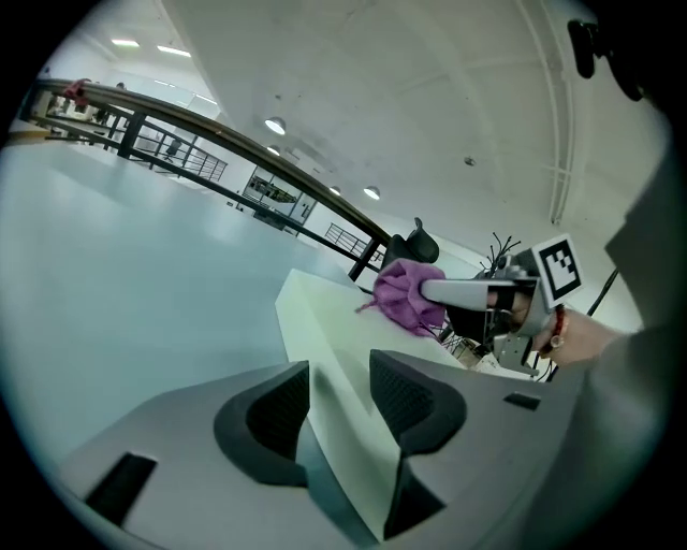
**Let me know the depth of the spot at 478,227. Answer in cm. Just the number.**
288.2

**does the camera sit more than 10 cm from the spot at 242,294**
yes

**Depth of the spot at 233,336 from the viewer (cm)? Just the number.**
12.6

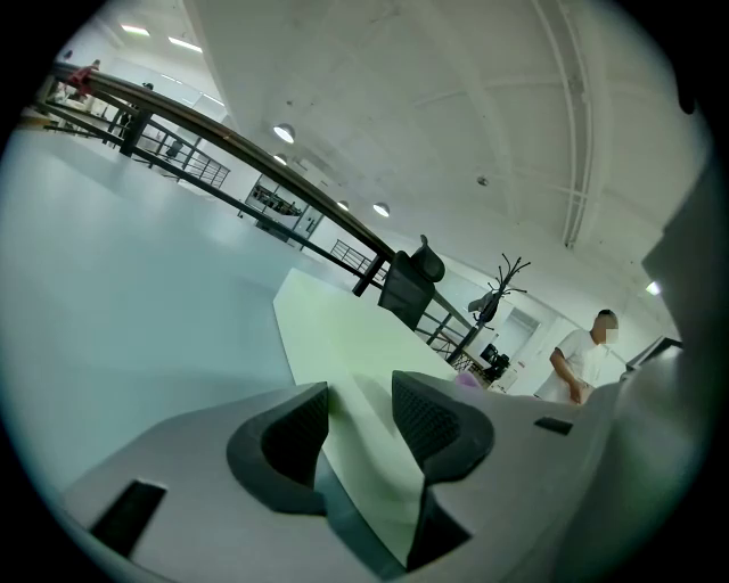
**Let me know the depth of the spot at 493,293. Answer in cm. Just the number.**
133.0

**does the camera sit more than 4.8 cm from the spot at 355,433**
yes

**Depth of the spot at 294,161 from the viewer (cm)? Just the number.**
473.7

